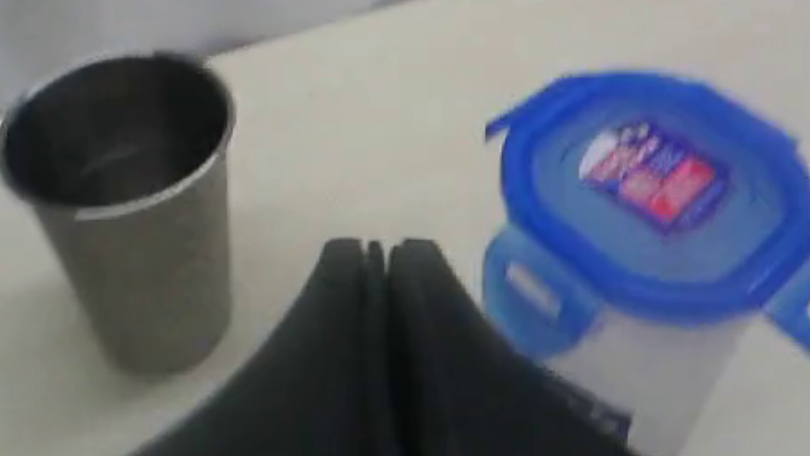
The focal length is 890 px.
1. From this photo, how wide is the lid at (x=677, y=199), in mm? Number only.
88
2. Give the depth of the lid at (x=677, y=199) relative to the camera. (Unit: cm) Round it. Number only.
25
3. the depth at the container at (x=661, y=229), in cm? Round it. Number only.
24
